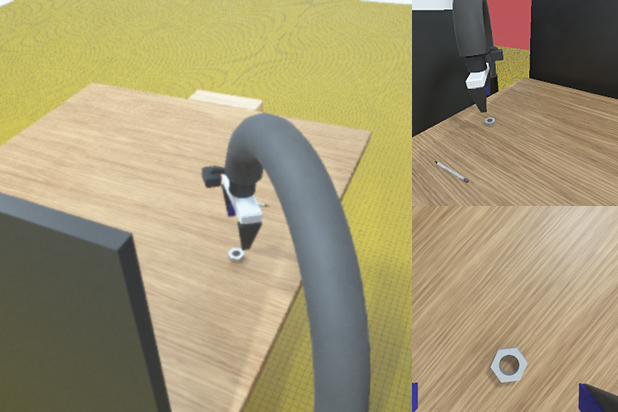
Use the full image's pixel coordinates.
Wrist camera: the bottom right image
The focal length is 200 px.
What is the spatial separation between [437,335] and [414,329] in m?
0.025

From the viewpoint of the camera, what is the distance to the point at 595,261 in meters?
0.226

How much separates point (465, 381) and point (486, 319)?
7.0 cm

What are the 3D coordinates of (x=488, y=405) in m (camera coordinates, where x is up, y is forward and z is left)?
(-0.103, 0.216, 0.027)

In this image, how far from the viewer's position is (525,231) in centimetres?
22.8

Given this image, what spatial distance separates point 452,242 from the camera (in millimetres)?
227

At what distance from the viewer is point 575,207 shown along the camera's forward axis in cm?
23.0

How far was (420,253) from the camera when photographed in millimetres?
226

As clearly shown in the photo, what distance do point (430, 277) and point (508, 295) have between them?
88mm

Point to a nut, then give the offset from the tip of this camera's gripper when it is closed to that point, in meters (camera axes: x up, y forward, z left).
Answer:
(504, 373), offset (-0.008, 0.070, 0.000)

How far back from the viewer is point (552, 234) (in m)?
0.228

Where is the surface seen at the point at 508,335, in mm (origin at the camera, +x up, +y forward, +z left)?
(-28, 221, 8)

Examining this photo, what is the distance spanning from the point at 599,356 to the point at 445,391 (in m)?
0.170

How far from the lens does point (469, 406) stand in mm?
216

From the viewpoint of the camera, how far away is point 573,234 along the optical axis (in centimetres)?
22.8
